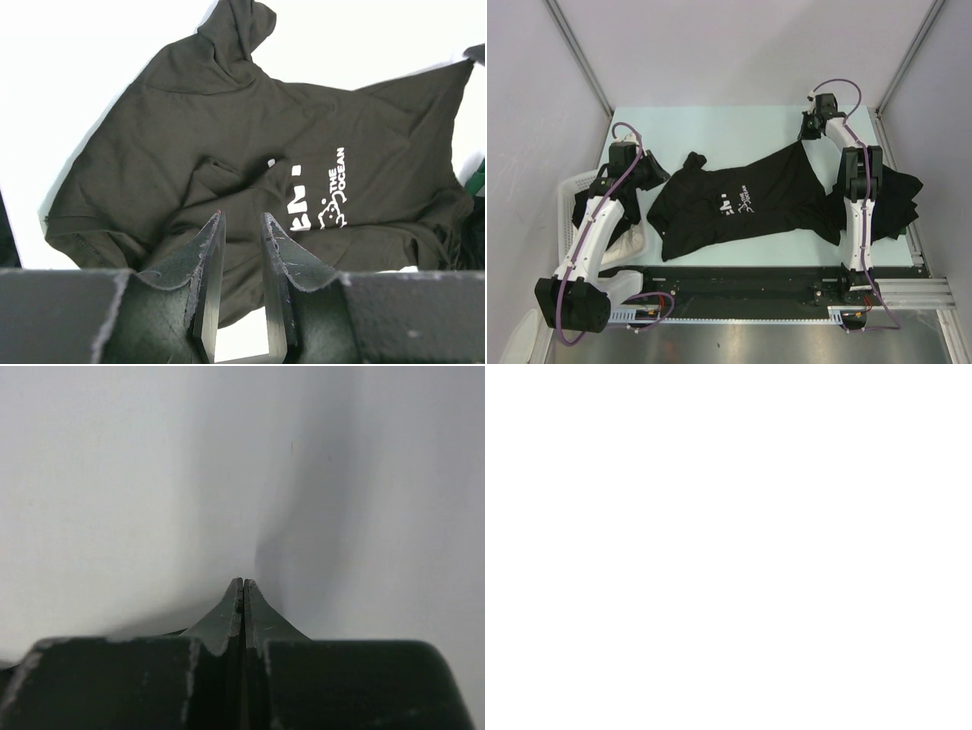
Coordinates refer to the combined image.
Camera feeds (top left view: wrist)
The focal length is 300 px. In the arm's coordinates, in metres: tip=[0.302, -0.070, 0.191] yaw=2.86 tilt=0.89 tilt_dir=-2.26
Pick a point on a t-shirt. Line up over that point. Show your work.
T-shirt: pixel (227, 128)
Spot straight below the gripper: (167, 188)
Gap right in the image: about 0.068 m
Gap up in the image: about 0.063 m
Image right, in the arm's axes = (cos(yaw), sin(yaw)) = (cos(2.86), sin(2.86)) = (-0.961, 0.278)
Image up, in the arm's axes = (-sin(yaw), cos(yaw)) = (-0.278, -0.961)
Move = gap right * image right + gap up * image up = 0.068 * (-0.961, 0.278) + 0.063 * (-0.278, -0.961) = (-0.083, -0.042) m
Goal = tip + move = (0.302, -0.070) + (-0.083, -0.042) = (0.219, -0.112) m
Length of the move = sqrt((-0.083)^2 + (-0.042)^2) = 0.093 m
Lined up already (within 0.02 m)? 0.093 >= 0.02, so no
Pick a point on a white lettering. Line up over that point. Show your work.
White lettering: pixel (335, 194)
Spot straight below the gripper: (167, 188)
Gap right in the image: about 0.235 m
Gap up in the image: about -0.021 m
Image right, in the arm's axes = (cos(yaw), sin(yaw)) = (cos(2.86), sin(2.86)) = (-0.961, 0.278)
Image up, in the arm's axes = (-sin(yaw), cos(yaw)) = (-0.278, -0.961)
Move = gap right * image right + gap up * image up = 0.235 * (-0.961, 0.278) + (-0.021) * (-0.278, -0.961) = (-0.220, 0.086) m
Goal = tip + move = (0.302, -0.070) + (-0.220, 0.086) = (0.082, 0.016) m
Length of the move = sqrt((-0.220)^2 + 0.086^2) = 0.236 m
Lined up already (within 0.02 m)? 0.236 >= 0.02, so no
